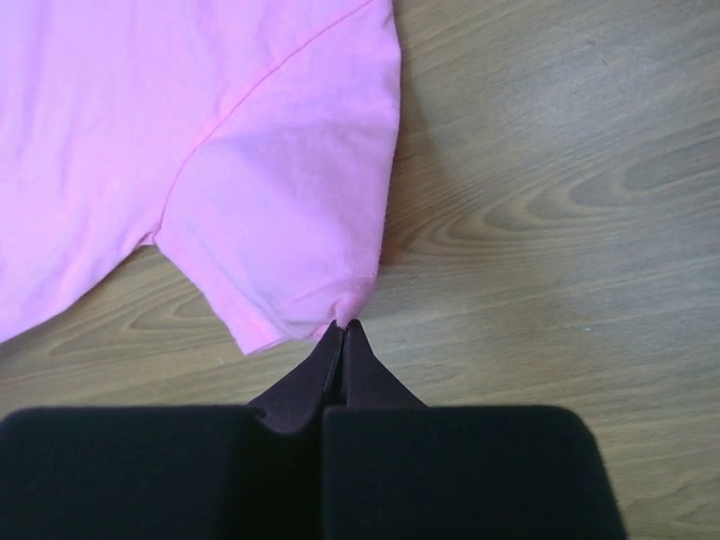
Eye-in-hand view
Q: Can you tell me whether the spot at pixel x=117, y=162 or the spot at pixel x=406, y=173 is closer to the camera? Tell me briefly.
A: The spot at pixel x=406, y=173.
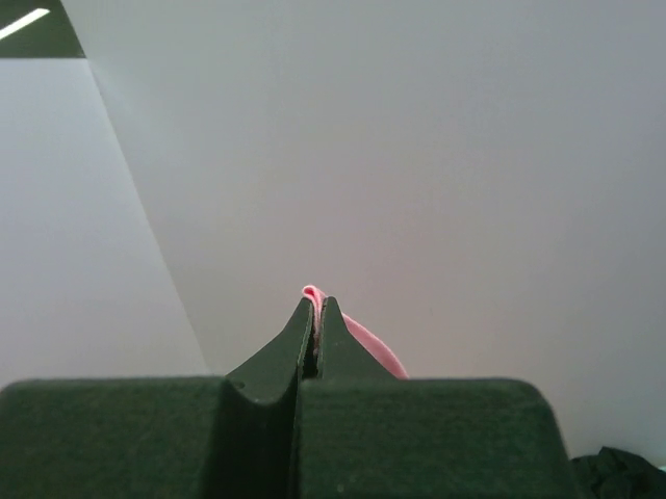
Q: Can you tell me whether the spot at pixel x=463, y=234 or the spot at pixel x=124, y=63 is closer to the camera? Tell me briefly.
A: The spot at pixel x=463, y=234.
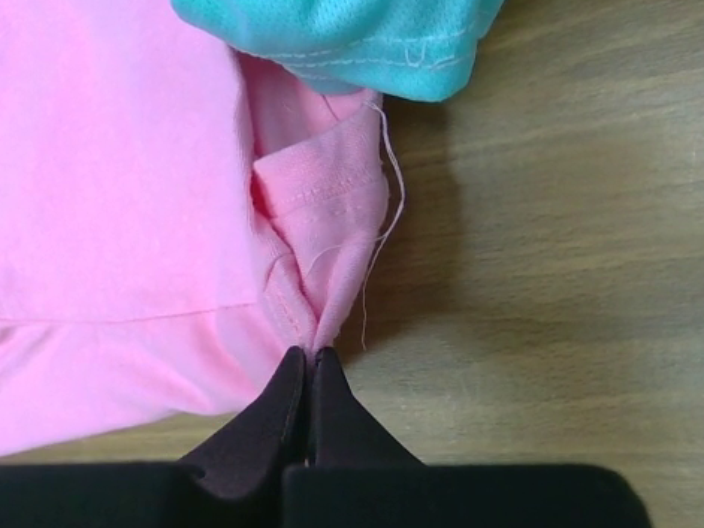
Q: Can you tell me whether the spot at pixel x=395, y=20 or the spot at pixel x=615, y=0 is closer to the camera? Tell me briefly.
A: The spot at pixel x=395, y=20.
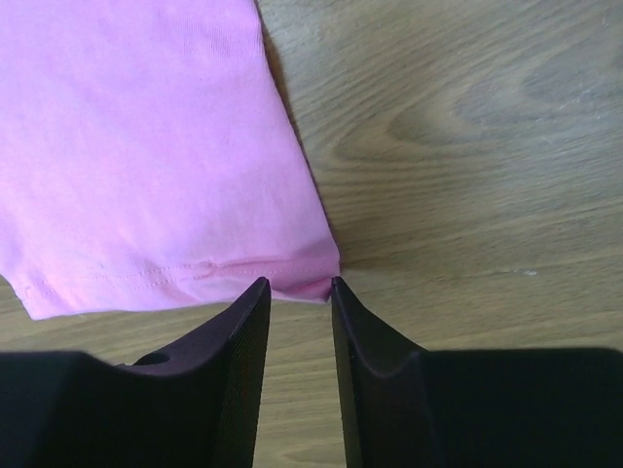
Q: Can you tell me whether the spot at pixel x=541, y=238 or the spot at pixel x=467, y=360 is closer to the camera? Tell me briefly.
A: The spot at pixel x=467, y=360.
